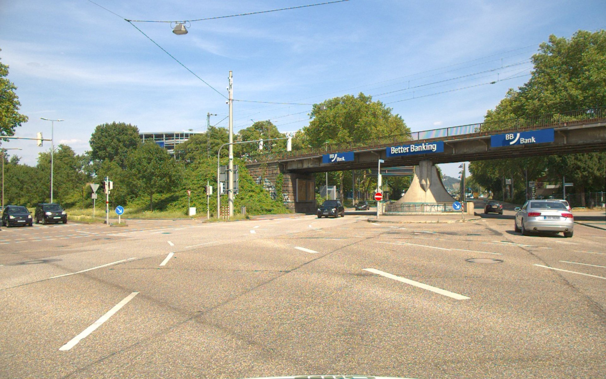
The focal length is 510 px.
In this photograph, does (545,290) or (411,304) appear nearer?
(411,304)

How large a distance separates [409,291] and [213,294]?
2.84 metres

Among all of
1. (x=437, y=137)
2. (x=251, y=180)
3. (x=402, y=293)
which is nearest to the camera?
(x=402, y=293)

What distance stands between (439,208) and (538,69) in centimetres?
4074

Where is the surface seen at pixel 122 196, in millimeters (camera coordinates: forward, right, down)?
(78811, -28707, 1436)

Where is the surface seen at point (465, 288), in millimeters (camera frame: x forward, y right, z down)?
(7445, 2297, 1425)

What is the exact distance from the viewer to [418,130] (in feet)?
152

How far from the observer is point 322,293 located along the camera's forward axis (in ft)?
23.8

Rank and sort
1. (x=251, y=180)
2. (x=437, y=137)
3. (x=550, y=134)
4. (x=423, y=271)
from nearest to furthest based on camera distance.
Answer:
(x=423, y=271)
(x=550, y=134)
(x=437, y=137)
(x=251, y=180)

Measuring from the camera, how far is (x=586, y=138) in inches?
1422

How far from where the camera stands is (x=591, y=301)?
21.8 ft

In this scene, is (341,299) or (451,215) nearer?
(341,299)

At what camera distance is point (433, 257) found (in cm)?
1104

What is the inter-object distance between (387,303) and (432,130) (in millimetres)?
40534

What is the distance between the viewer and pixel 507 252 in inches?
468

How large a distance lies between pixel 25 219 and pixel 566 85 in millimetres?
63084

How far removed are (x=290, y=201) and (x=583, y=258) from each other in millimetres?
52244

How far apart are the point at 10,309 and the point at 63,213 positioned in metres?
38.0

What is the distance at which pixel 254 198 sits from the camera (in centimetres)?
6244

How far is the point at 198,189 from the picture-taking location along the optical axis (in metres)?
65.4

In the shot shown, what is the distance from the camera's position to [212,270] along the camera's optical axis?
9661 mm

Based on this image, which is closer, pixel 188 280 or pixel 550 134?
pixel 188 280

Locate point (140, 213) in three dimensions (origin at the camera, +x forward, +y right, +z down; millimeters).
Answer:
(59107, -19438, 3023)
